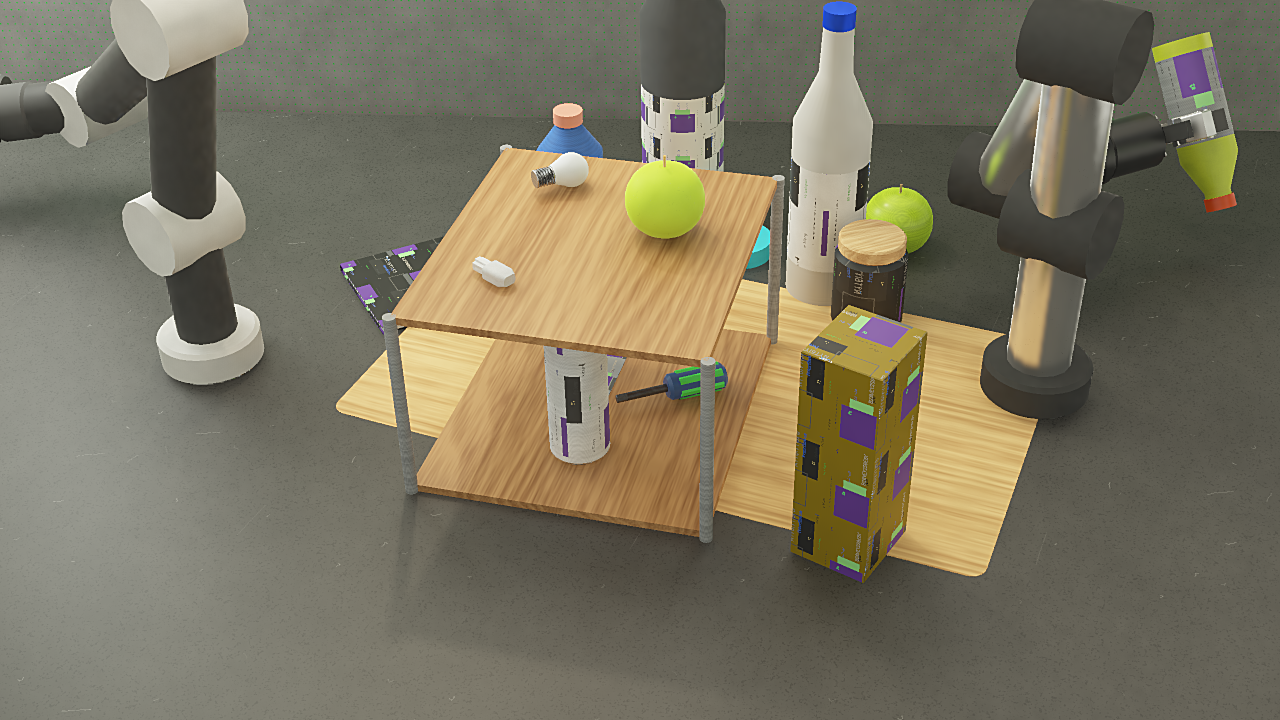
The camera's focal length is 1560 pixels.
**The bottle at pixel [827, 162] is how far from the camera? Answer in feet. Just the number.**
4.8

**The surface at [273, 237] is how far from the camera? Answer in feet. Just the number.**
5.6

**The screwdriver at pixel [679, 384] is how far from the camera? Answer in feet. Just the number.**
4.7

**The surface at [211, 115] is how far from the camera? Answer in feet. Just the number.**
4.4

